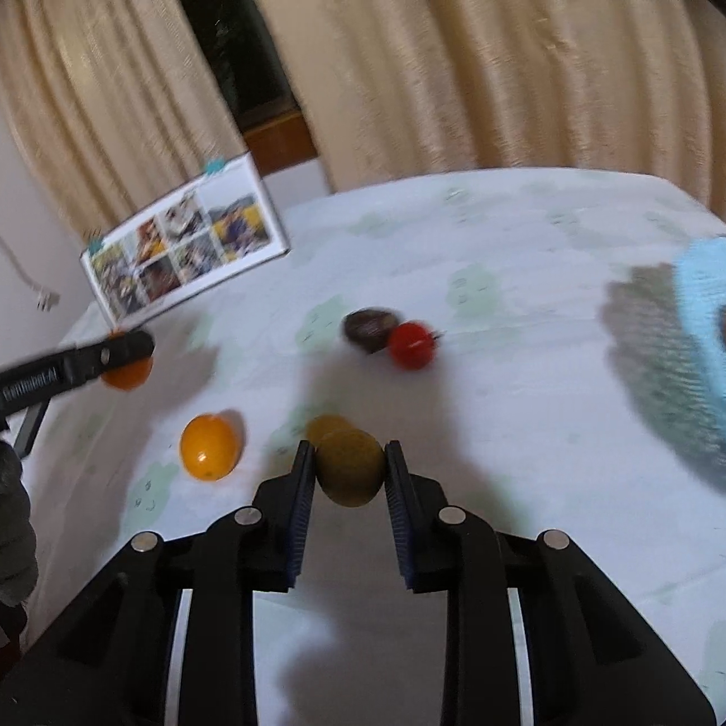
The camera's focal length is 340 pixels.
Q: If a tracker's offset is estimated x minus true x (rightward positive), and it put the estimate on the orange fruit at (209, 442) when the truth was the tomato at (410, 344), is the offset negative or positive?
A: Negative.
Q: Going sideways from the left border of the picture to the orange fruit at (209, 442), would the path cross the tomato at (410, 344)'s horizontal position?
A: No.
